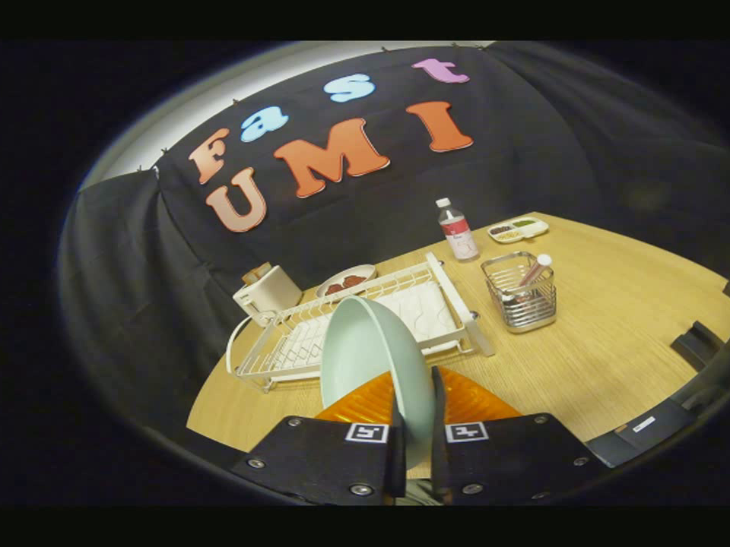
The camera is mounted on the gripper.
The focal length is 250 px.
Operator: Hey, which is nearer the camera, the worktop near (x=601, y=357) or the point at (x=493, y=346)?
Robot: worktop near (x=601, y=357)
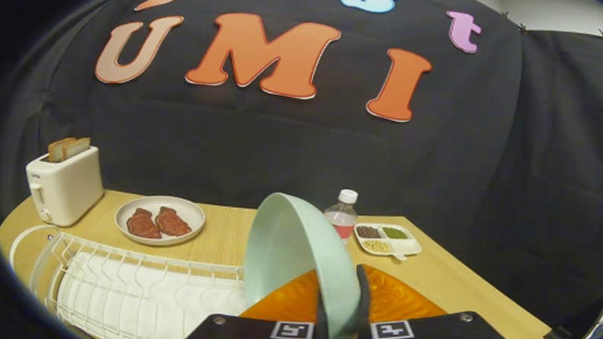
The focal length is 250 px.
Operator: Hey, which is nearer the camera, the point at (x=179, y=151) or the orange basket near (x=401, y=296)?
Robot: orange basket near (x=401, y=296)
